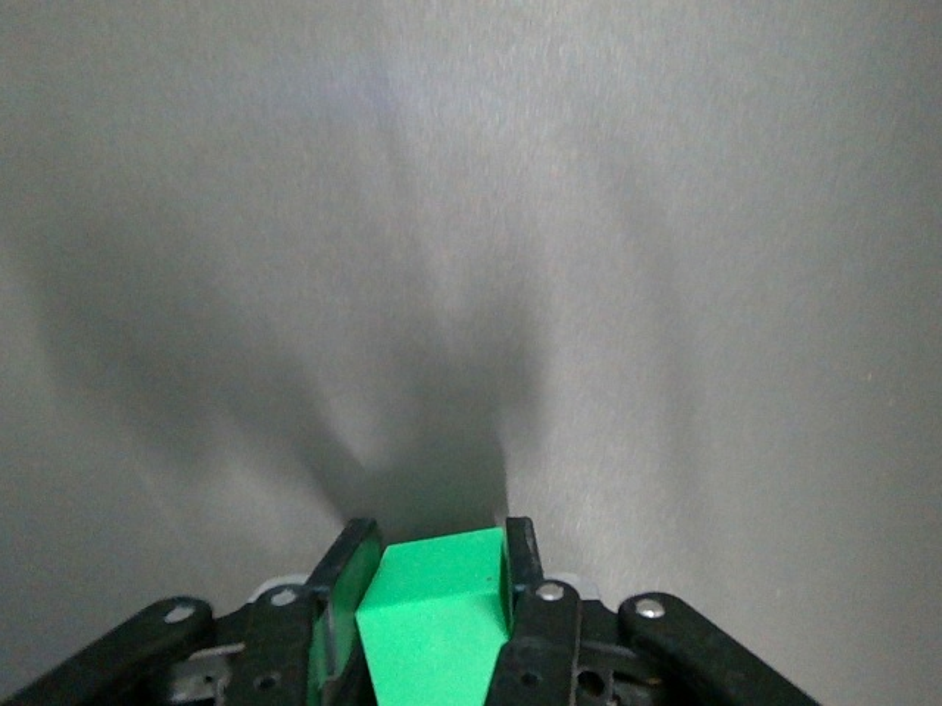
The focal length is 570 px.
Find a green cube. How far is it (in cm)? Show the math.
Position in the image: (430, 614)
Edges: (358, 622), (504, 616)
Span in the image = √((504 - 358)² + (622 - 616)²) = 146 px
Physical span ≈ 3.4 cm
Distance = focal length × physical span / span in the image = 570 × 3.4 / 146 = 13.3 cm
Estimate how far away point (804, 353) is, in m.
0.162
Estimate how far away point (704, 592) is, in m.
0.175
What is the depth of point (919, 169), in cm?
15.4
